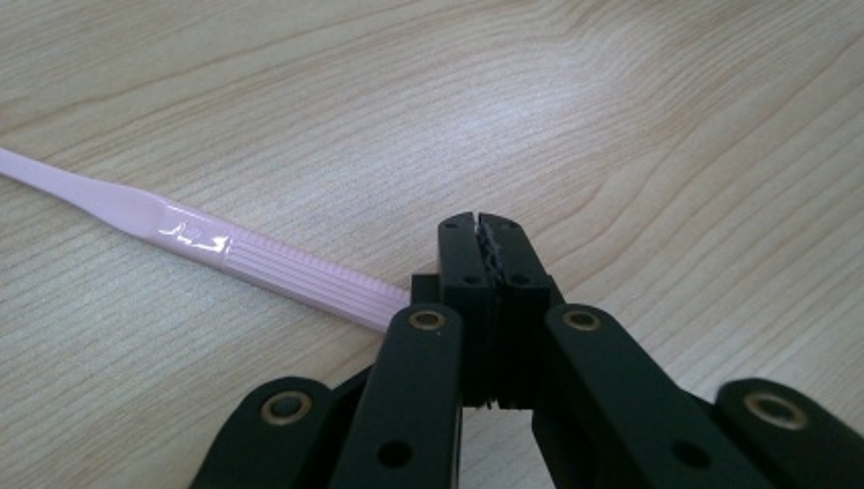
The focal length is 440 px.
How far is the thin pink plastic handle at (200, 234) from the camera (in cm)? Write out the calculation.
Real span ≈ 1.1 cm
Opposite edges: (192, 257), (207, 217)
Span in the image = √((207 - 192)² + (257 - 217)²) = 43 px
Depth = focal length × real span / span in the image = 440 × 1.1 / 43 = 11.3 cm
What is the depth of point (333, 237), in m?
0.120
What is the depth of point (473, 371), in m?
0.081
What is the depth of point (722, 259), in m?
0.138
